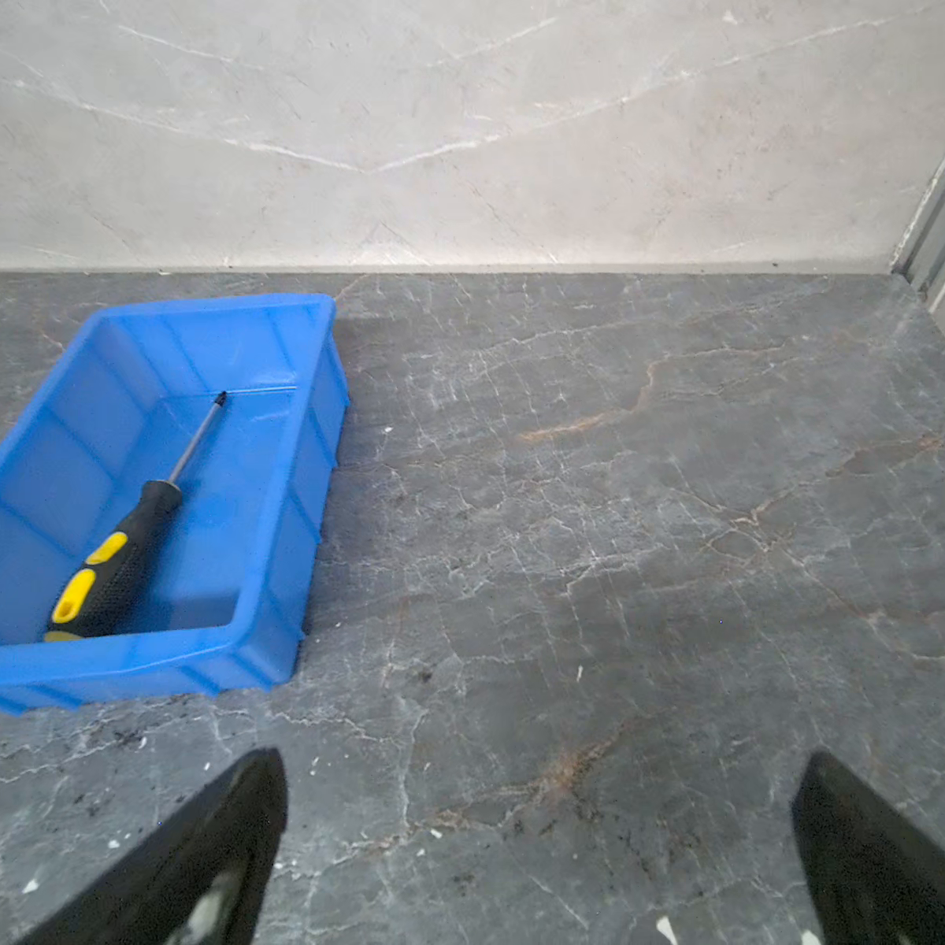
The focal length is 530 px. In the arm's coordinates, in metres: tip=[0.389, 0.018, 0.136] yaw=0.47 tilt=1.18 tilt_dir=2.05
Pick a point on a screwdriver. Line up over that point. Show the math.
Screwdriver: pixel (124, 556)
Where the gripper would land: (540, 866)
Gap right in the picture ~ -0.190 m
Gap up in the picture ~ 0.108 m
Picture right, in the arm's axes = (cos(yaw), sin(yaw)) = (cos(0.47), sin(0.47)) = (0.892, 0.453)
Picture up, in the arm's axes = (-sin(yaw), cos(yaw)) = (-0.453, 0.892)
Move = gap right * picture right + gap up * picture up = -0.190 * (0.892, 0.453) + 0.108 * (-0.453, 0.892) = (-0.218, 0.010) m
New position = tip + move = (0.389, 0.018) + (-0.218, 0.010) = (0.171, 0.028) m
Length of the move = sqrt((-0.218)**2 + 0.010**2) = 0.218 m
Lined up to begin with (within 0.02 m)? 0.218 >= 0.02, so no
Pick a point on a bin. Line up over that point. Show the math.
Bin: pixel (61, 670)
Where the gripper would land: (540, 866)
Gap right in the picture ~ -0.159 m
Gap up in the picture ~ 0.045 m
Picture right, in the arm's axes = (cos(yaw), sin(yaw)) = (cos(0.47), sin(0.47)) = (0.892, 0.453)
Picture up, in the arm's axes = (-sin(yaw), cos(yaw)) = (-0.453, 0.892)
Move = gap right * picture right + gap up * picture up = -0.159 * (0.892, 0.453) + 0.045 * (-0.453, 0.892) = (-0.162, -0.032) m
New position = tip + move = (0.389, 0.018) + (-0.162, -0.032) = (0.227, -0.014) m
Length of the move = sqrt((-0.162)**2 + (-0.032)**2) = 0.165 m
Lined up to begin with (within 0.02 m)? 0.165 >= 0.02, so no
